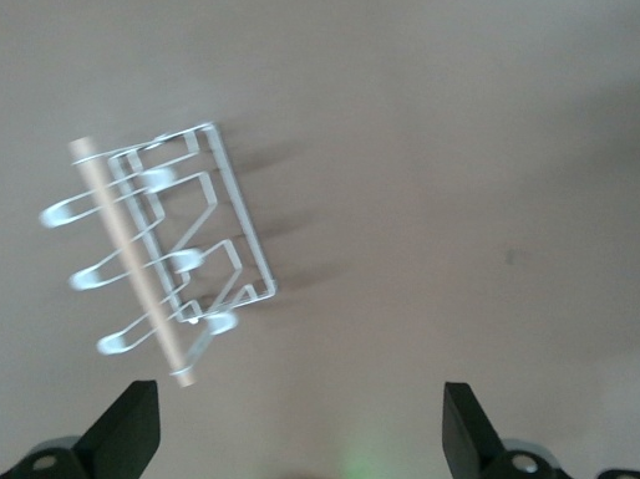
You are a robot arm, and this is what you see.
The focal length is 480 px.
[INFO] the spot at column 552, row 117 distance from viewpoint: 54.3 cm
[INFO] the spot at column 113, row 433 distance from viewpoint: 12.1 cm
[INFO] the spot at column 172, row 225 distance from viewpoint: 61.7 cm
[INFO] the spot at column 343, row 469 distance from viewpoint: 70.1 cm
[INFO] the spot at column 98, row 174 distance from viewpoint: 42.4 cm
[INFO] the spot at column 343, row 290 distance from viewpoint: 62.3 cm
